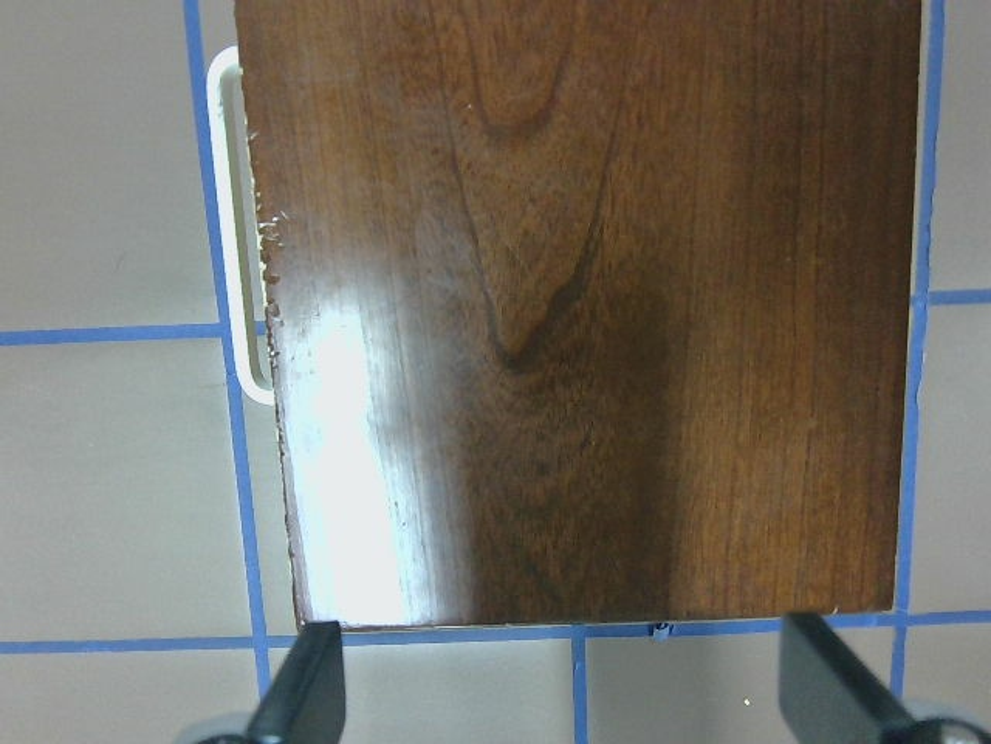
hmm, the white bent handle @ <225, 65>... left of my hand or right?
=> Left!
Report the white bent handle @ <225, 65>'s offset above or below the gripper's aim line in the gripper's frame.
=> Nudge it 17.8 cm up.
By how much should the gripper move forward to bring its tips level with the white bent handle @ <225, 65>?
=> 18.7 cm.
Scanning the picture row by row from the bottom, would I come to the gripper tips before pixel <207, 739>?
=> No.
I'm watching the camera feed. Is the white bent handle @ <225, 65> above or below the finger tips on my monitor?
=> In the photo, the white bent handle @ <225, 65> is above the finger tips.
